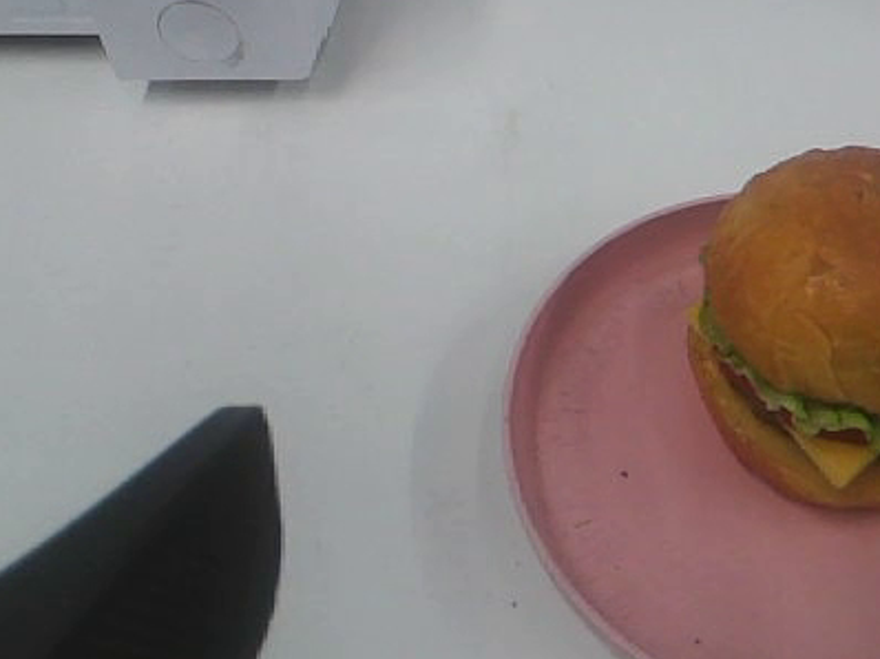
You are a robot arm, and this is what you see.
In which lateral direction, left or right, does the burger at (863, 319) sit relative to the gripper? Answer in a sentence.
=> The burger at (863, 319) lies to the gripper's right.
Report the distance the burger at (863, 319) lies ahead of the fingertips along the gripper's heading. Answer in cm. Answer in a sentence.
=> The burger at (863, 319) lies ahead of the gripper tips, along the gripper axis, by 20.0 centimeters.
